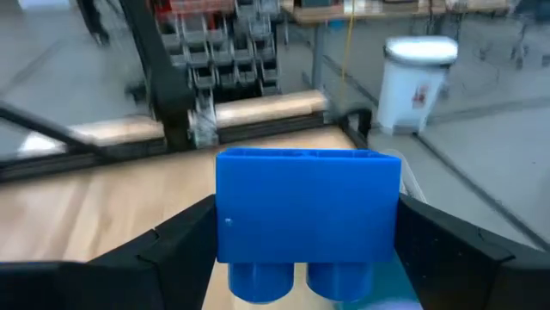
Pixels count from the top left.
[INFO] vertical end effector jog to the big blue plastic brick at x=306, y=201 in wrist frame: 1.0cm up
